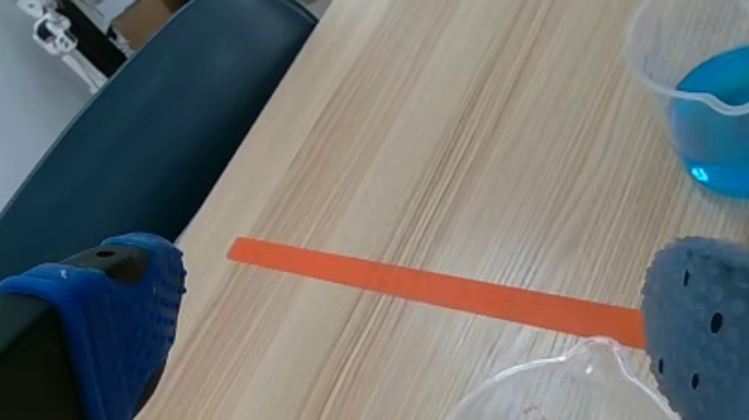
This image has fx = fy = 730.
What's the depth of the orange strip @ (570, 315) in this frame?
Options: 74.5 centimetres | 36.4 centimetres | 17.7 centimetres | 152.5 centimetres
36.4 centimetres

